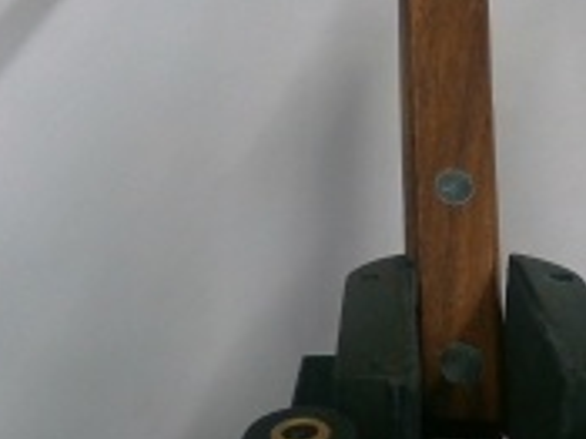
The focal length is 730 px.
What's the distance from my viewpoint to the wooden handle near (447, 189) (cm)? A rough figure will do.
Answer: Its depth is about 10 centimetres.
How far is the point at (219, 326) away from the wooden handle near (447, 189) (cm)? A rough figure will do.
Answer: Estimated: 7 centimetres.
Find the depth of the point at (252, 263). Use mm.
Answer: It's roughly 158 millimetres from the lens.
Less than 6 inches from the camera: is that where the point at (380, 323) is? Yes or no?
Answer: Yes.
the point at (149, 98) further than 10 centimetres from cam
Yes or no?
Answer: Yes.
